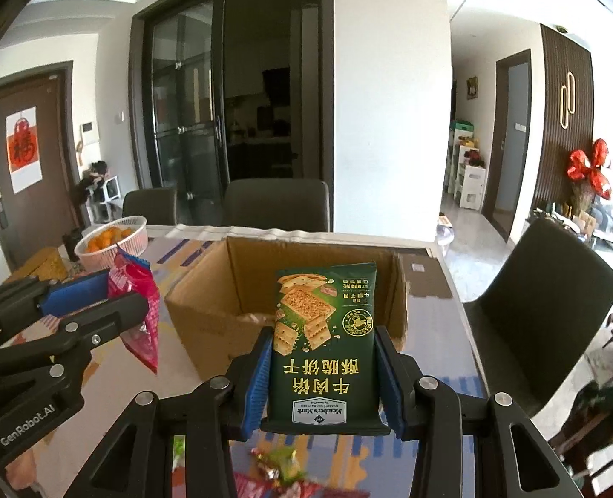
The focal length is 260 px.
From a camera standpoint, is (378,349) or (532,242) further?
(532,242)

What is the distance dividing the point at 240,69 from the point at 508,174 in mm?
3162

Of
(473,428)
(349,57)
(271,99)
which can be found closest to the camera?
(473,428)

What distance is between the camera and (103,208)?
1.753 metres

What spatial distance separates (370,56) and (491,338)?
1.328 m

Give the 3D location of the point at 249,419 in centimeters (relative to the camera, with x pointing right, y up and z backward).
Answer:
(-1.8, -5.1, -6.6)

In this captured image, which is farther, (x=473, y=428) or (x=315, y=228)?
(x=315, y=228)

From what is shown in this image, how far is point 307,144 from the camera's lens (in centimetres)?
152.2

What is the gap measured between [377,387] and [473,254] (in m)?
2.438

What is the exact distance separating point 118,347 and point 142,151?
190.0cm

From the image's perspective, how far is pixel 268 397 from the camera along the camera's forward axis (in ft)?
0.297

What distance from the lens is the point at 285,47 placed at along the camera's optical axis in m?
1.327

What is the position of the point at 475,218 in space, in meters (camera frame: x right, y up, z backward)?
(2.098, 0.406, -2.791)

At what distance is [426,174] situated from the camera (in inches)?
49.32

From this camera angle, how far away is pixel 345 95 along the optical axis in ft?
3.818

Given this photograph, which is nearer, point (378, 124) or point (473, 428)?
point (473, 428)

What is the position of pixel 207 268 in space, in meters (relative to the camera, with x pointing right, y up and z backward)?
(-0.125, -0.024, -0.315)

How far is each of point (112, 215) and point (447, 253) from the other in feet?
9.583

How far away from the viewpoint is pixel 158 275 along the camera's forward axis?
556mm

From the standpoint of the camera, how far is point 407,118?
1143 millimetres

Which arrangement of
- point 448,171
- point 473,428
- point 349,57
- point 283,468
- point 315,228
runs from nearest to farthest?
point 473,428, point 283,468, point 315,228, point 349,57, point 448,171

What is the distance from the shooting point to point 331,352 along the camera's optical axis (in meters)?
0.100

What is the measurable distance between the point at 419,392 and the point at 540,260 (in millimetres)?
717
